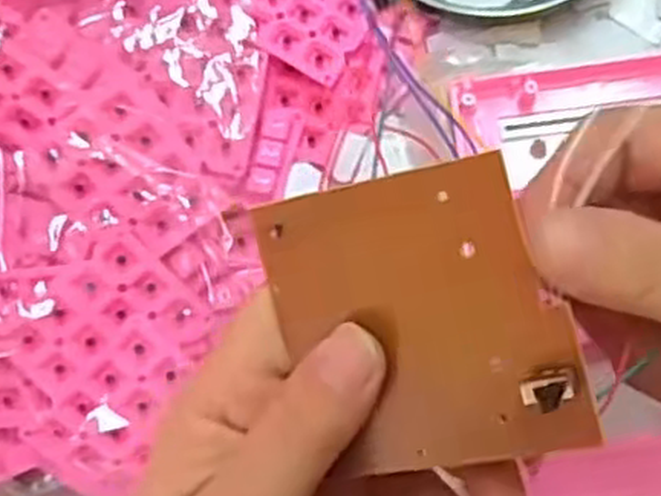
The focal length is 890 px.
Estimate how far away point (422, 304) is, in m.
0.21
